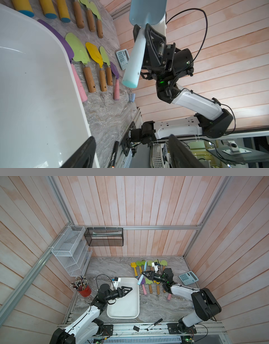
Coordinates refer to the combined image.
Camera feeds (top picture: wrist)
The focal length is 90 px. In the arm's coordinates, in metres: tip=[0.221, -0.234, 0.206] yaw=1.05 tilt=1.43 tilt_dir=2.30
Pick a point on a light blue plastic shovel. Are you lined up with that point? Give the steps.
Light blue plastic shovel: at (135, 57)
Spot straight below the gripper: (29, 154)
Error right in the image: about -0.016 m (as if seen from straight overhead; perspective puts the point's pixel right of the landing spot)
Error up in the image: about 0.108 m
Image right, in the arm's axes = (cos(yaw), sin(yaw)) = (cos(1.05), sin(1.05)) = (0.498, 0.867)
Image up, in the arm's axes = (-sin(yaw), cos(yaw)) = (-0.867, 0.498)
Move = error right * image right + error up * image up = -0.016 * (0.498, 0.867) + 0.108 * (-0.867, 0.498) = (-0.102, 0.040) m
Goal = tip + move = (0.221, -0.234) + (-0.102, 0.040) = (0.119, -0.194) m
Distance to move = sqrt((-0.102)^2 + 0.040^2) = 0.110 m
Lined up (within 0.02 m)? 0.110 >= 0.02, so no
